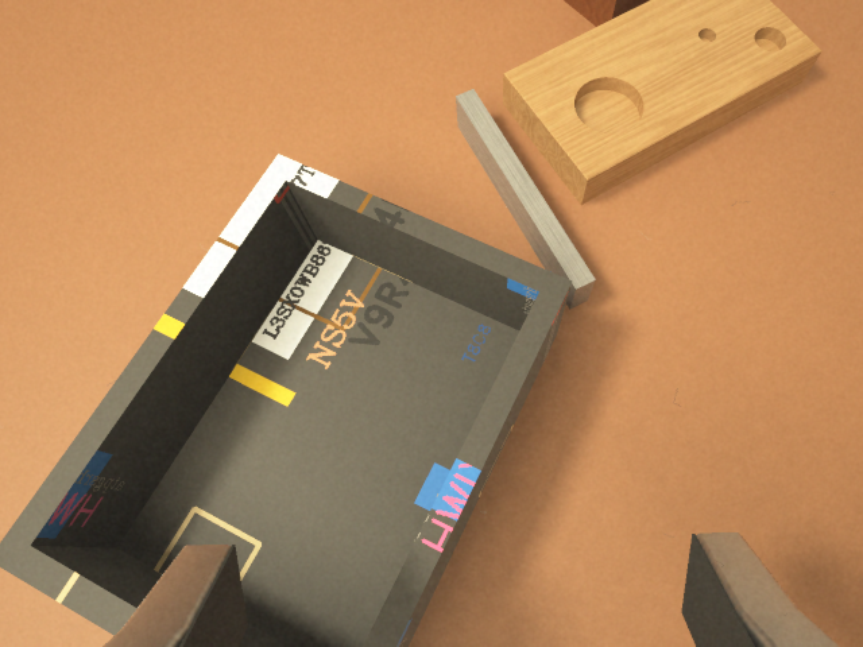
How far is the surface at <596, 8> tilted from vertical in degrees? 0 degrees
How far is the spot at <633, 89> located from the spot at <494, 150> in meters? 0.064 m
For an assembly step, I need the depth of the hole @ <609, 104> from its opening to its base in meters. 0.007 m
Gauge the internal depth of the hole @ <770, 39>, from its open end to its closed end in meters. 0.006 m
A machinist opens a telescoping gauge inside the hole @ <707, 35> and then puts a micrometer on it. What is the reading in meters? 0.007 m
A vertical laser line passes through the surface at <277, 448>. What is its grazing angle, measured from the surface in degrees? 90 degrees
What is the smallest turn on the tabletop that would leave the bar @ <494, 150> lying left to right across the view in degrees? 64 degrees
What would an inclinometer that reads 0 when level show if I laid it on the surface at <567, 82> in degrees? 0 degrees
